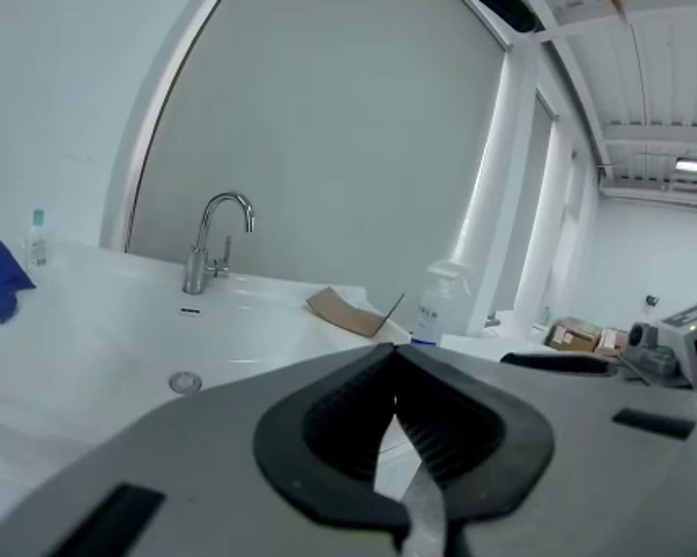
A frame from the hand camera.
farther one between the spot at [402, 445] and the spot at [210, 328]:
spot at [210, 328]
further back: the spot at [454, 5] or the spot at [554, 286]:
spot at [554, 286]
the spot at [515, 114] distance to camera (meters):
1.091
